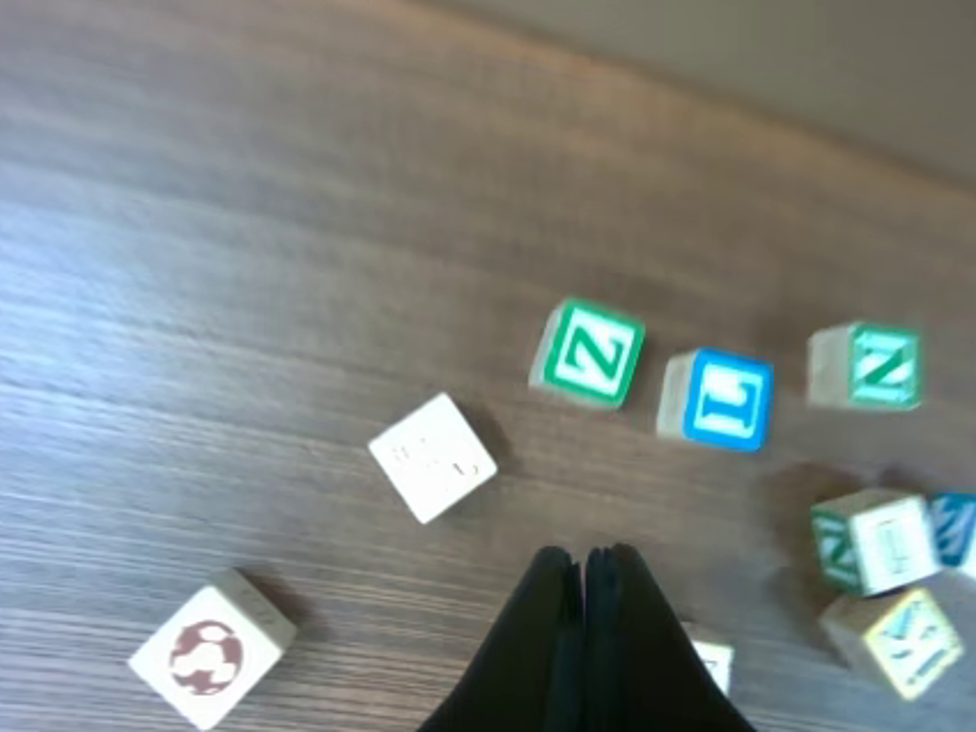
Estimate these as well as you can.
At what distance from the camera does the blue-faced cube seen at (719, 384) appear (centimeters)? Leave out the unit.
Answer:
27
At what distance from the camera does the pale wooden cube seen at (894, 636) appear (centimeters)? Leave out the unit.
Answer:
27
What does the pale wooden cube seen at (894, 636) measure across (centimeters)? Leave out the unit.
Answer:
4
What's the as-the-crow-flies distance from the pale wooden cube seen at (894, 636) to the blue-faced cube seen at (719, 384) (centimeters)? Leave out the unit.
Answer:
11
